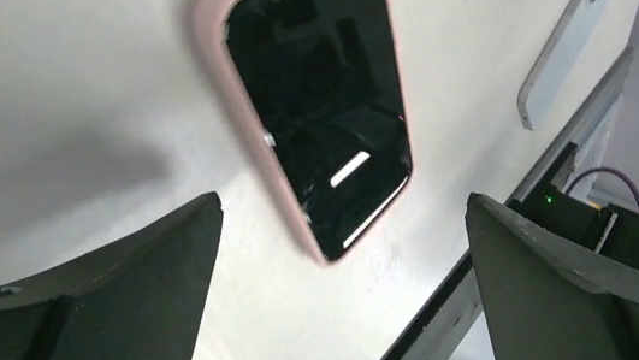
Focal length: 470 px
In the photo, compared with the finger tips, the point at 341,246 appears lower.
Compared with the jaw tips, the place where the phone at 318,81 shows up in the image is higher.
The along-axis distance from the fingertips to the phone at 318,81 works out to 5cm.
